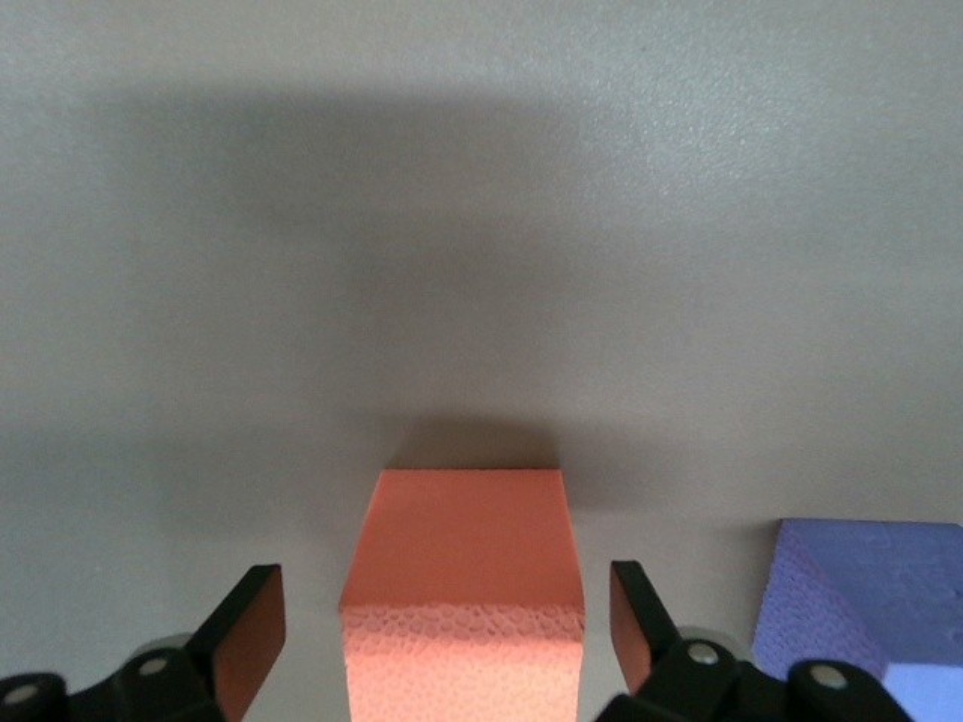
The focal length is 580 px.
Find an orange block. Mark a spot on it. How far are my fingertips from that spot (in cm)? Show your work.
Where the fingertips would meet: pixel (446, 575), depth ≈ 16.4 cm
Orange block: pixel (462, 605), depth ≈ 13.8 cm
Ahead = object depth − fingertip depth = 13.8 − 16.4 = -2.6 cm
Right of the fingertips ≈ 0.5 cm
Down from the fingertips ≈ -0.2 cm
Distance = √(ahead² + right² + down²) = √((-2.6)² + 0.5² + (-0.2)²) = 2.7 cm
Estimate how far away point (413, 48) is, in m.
0.148
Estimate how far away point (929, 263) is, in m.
0.163
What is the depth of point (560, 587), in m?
0.143
